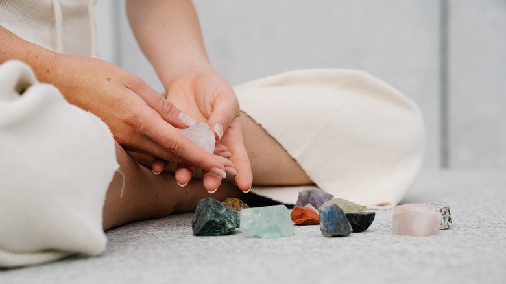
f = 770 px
I want to know how far the purple amethyst stone at <313, 197> is from the camera. No need to be exact.
77 cm.
Tell me the distance from the camera to the speckled green stone at <213, 218>. No need to be exact.
66 cm.
Guess how far the green rough stone at <266, 222> is from the lens. No need to be exact.
65 cm.
Tell me the distance between the purple amethyst stone at <313, 197> and the pink rose quartz stone at <416, 220>. No need to be exact.
15 cm.
Where along the depth axis is the surface at <21, 151>, counting from the camera? No need to be exact.
55 cm.
Which one is closer up, the surface at <180, 59> or the pink rose quartz stone at <416, 220>?
The pink rose quartz stone at <416, 220>.
Does the camera see the surface at <401, 214> at a greater distance than the surface at <333, 120>? True or false?
False.
